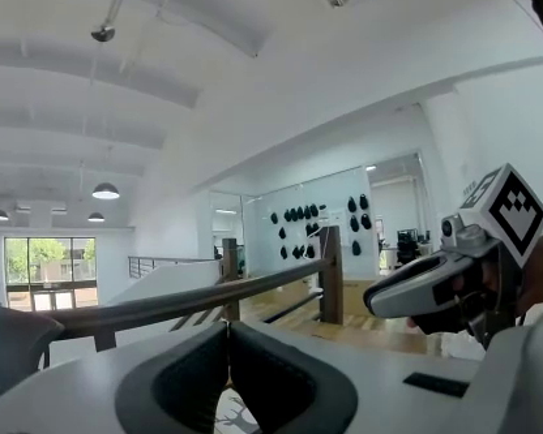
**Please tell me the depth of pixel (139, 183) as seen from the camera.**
4.63 meters

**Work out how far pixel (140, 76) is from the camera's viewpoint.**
2.11 meters

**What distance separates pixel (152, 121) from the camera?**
3.14 meters

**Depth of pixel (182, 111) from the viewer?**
3.09 meters

